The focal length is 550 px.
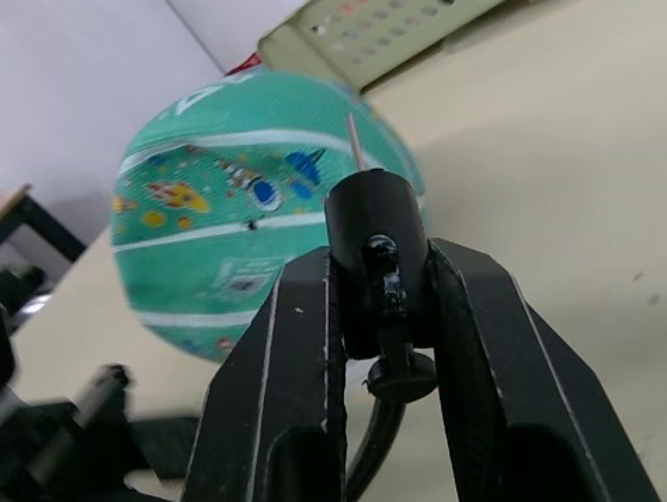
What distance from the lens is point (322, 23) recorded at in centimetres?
52.8

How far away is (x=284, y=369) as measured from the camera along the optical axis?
66 mm

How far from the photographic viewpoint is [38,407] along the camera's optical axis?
19.9cm

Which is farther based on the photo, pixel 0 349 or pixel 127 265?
pixel 127 265

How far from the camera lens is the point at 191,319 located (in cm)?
26.4

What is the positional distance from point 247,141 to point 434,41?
34.7 cm

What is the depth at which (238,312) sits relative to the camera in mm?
253

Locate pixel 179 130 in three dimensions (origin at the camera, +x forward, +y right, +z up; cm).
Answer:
(25.7, -7.3, 5.7)

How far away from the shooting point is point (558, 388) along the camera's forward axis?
0.063 meters

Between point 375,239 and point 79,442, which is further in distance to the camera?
point 79,442

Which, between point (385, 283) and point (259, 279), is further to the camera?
point (259, 279)

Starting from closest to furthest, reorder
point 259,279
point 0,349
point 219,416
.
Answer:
point 219,416, point 0,349, point 259,279

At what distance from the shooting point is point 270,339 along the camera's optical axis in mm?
71

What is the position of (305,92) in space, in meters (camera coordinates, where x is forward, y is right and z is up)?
(0.245, -0.012, 0.071)

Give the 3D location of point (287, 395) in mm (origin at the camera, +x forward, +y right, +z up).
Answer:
(63, -5, -16)

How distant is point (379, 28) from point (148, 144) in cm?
33.1

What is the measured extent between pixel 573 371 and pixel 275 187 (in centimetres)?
20.2

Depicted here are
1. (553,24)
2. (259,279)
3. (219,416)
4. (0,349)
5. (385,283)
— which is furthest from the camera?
(553,24)

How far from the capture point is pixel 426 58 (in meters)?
0.550

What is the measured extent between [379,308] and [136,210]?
238 millimetres

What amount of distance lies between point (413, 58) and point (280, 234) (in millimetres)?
386

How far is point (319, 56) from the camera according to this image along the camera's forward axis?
550mm

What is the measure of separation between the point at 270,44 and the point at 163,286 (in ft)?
1.159
